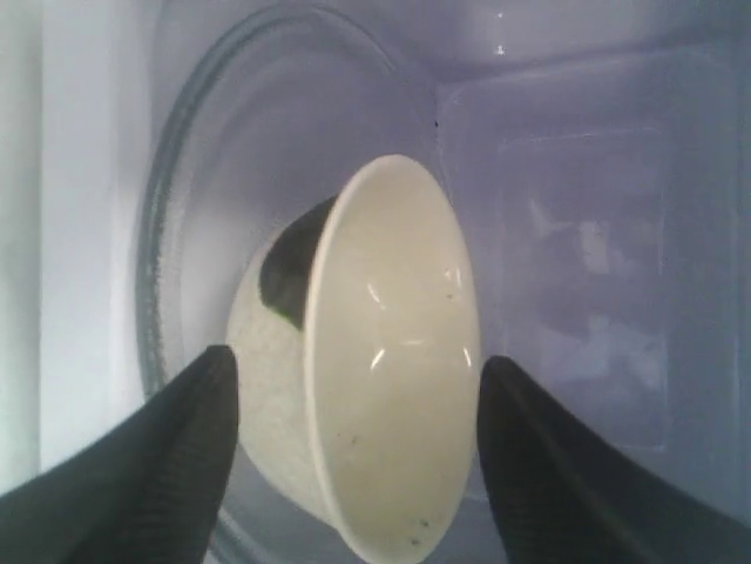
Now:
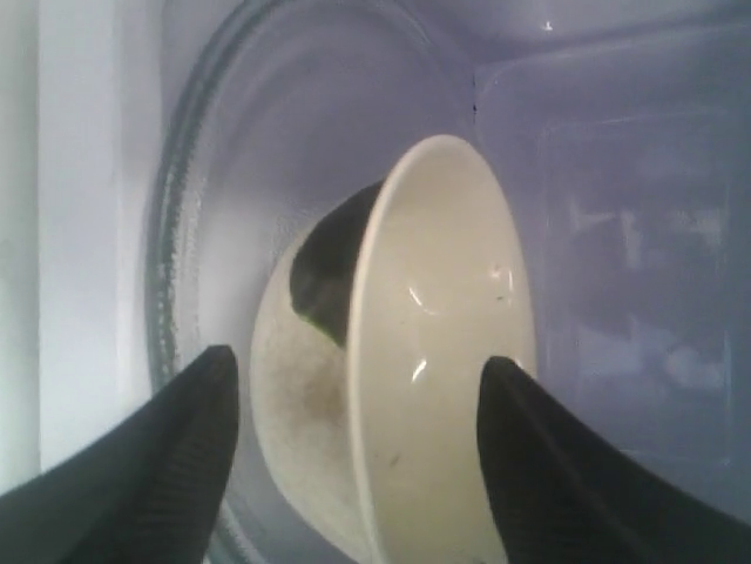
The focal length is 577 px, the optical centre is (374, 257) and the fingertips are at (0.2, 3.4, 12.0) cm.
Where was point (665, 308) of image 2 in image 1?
[618, 311]
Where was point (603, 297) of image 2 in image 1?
[561, 300]
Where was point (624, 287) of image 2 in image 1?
[581, 291]
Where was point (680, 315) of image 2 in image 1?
[631, 317]
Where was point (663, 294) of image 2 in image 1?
[616, 298]
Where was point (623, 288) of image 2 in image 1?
[580, 292]
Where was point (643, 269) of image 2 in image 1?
[597, 275]
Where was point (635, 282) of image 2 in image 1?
[590, 287]
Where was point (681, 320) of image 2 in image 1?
[632, 322]
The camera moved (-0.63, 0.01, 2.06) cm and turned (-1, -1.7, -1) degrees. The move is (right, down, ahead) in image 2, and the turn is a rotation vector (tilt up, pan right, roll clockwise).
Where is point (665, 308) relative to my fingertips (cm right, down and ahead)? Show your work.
Match in image 1: (618, 311)
Lens distortion: small
Corrected for the turn = (618, 311) rotated by (1, 1.7, 1) degrees = (637, 306)
Disparity in x = 637 - 665 = -28 px
Pixels from centre = 637 - 374 = 263 px
Depth = (focal length * move right - pixels from centre * move ahead) / disparity = (577 * (-0.63) - 263 * 2.06) / (-28) = (-363.51 - 541.78) / (-28) = -905.29 / (-28) = 32.3 cm
Right of the camera = (x - centre x) * depth / focal length = (665 - 374) * 32.3 / 577 = 16.3 cm
Down from the camera = (y - centre y) * depth / focal length = (308 - 257) * 32.3 / 577 = 2.9 cm
Offset = (right, down, depth) - fingertips = (16.3, 2.9, 32.3) - (0.2, 3.4, 12.0) = (16.1, -0.5, 20.3) cm
Would closing now pinch that exact spot? no
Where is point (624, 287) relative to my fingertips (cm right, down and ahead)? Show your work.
Match in image 1: (581, 291)
Lens distortion: small
Corrected for the turn = (581, 291) rotated by (1, 1.7, 1) degrees = (600, 285)
Disparity in x = 600 - 624 = -24 px
Pixels from centre = 600 - 374 = 226 px
Depth = (focal length * move right - pixels from centre * move ahead) / disparity = (577 * (-0.63) - 226 * 2.06) / (-24) = (-363.51 - 465.56) / (-24) = -829.07 / (-24) = 34.5 cm
Right of the camera = (x - centre x) * depth / focal length = (624 - 374) * 34.5 / 577 = 14.9 cm
Down from the camera = (y - centre y) * depth / focal length = (287 - 257) * 34.5 / 577 = 1.8 cm
Offset = (right, down, depth) - fingertips = (14.9, 1.8, 34.5) - (0.2, 3.4, 12.0) = (14.7, -1.6, 22.5) cm
Would closing now pinch that exact spot? no
